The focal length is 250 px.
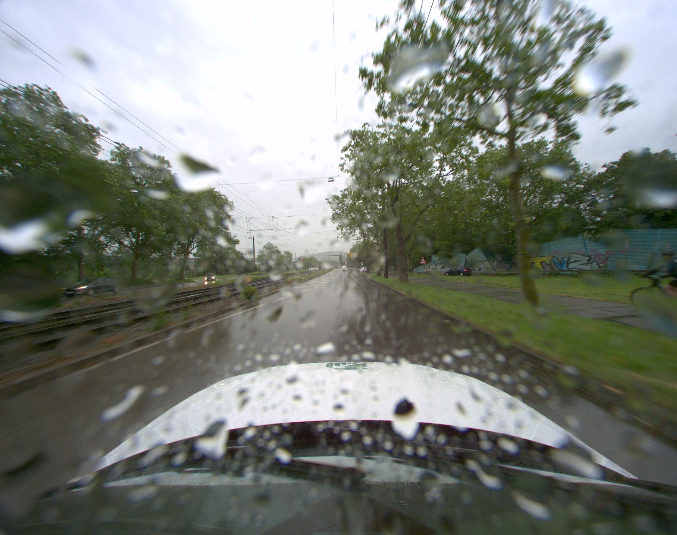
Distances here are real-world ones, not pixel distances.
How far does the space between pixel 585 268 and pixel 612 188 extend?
8823 millimetres

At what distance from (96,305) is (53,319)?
4.55 meters

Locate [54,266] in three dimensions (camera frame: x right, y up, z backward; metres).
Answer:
(-26.73, -0.05, -23.46)

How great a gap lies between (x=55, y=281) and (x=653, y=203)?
207ft

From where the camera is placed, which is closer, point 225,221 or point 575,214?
point 575,214

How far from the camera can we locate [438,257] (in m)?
46.7

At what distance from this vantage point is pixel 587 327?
5.40m

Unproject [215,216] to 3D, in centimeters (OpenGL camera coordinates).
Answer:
(-2211, 853, -4390)

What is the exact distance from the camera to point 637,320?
6.43 meters

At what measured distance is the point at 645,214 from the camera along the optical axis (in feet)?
83.9

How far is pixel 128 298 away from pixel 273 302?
959 centimetres

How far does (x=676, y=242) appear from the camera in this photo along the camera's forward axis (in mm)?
22405

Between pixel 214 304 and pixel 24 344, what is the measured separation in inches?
215

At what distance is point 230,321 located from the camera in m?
7.14

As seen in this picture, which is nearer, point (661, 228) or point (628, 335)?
point (628, 335)

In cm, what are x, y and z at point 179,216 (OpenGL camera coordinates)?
(-2093, 618, -3238)

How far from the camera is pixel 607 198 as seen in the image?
2527cm

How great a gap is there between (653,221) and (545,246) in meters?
8.67

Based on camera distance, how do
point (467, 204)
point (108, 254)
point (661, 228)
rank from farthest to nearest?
point (108, 254) > point (661, 228) > point (467, 204)

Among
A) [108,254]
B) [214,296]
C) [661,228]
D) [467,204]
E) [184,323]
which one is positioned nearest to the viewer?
[184,323]

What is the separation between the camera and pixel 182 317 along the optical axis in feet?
23.3

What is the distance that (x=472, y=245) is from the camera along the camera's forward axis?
46106 millimetres

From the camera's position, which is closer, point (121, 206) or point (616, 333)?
point (616, 333)
